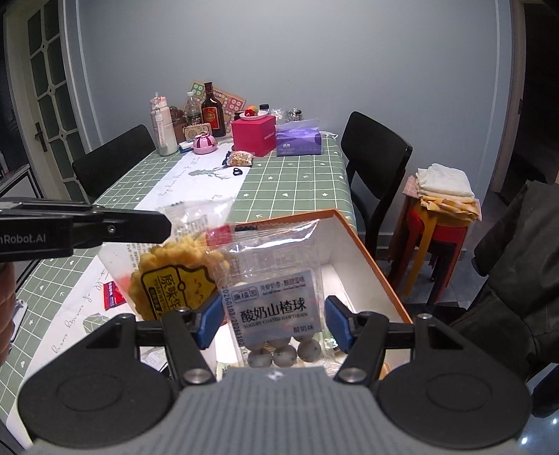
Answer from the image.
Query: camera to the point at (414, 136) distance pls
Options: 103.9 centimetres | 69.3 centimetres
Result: 103.9 centimetres
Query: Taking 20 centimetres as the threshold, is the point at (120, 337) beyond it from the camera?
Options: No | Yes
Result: No
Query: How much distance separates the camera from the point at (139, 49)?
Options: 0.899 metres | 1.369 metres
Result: 0.899 metres
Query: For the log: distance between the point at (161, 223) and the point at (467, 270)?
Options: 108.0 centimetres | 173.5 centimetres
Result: 173.5 centimetres
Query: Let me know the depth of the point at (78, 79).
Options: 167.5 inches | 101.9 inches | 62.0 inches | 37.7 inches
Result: 37.7 inches
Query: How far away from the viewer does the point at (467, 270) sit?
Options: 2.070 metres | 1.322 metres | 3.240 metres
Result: 1.322 metres
